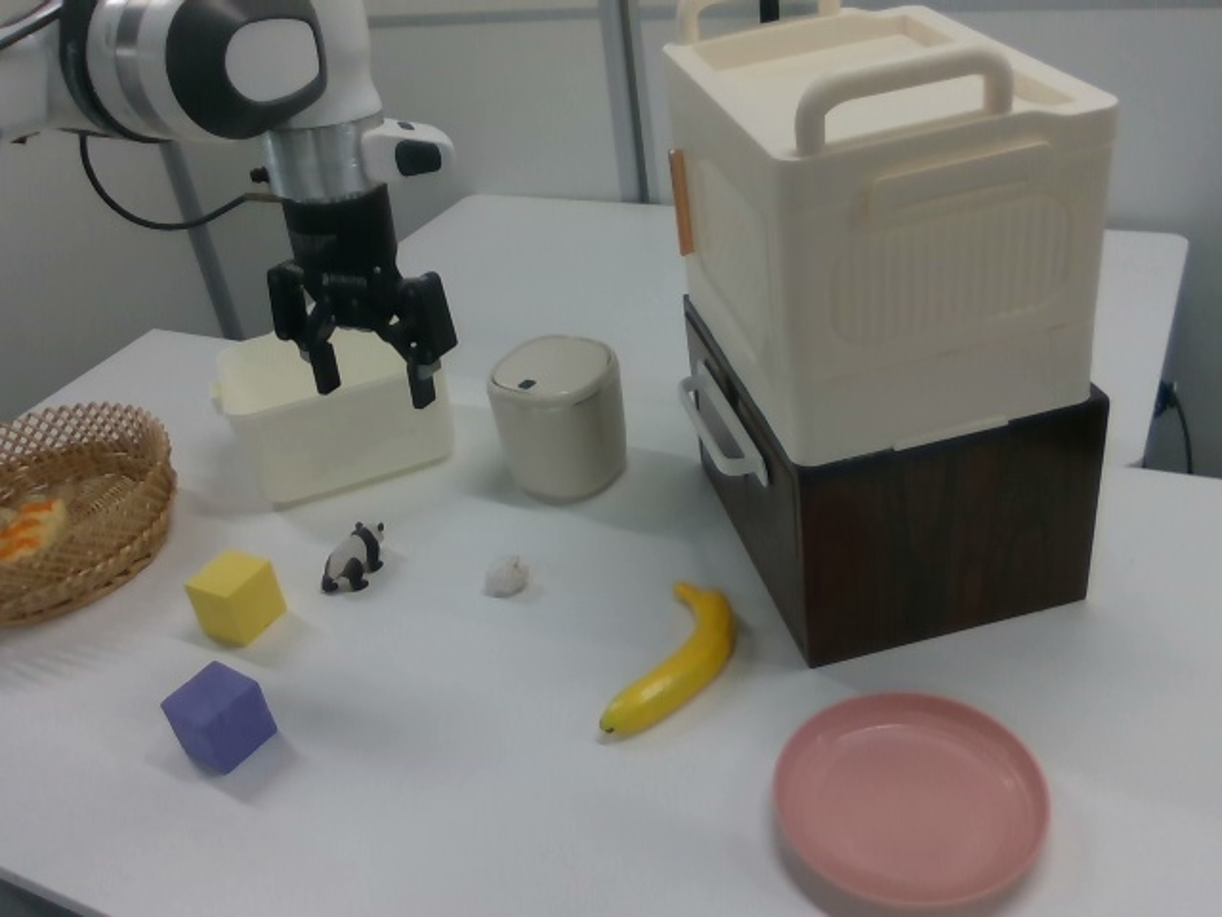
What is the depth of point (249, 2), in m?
0.679
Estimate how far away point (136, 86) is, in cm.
68.1
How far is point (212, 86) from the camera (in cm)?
67.2
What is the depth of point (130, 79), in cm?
68.1
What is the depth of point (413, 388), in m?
0.868
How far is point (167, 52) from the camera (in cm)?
66.0
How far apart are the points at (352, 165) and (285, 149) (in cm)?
4.4
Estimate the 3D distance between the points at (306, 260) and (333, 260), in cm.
2.2
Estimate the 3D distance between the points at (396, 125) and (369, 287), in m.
0.116
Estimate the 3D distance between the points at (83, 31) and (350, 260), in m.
0.214
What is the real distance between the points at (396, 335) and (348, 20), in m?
0.217
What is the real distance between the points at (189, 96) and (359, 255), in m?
0.173
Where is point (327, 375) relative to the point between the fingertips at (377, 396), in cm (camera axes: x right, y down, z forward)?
-4.1, -1.7, 1.0
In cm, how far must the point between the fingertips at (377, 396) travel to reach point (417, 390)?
5.3
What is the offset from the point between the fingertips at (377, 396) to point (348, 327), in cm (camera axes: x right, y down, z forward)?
-1.4, -5.0, -3.6
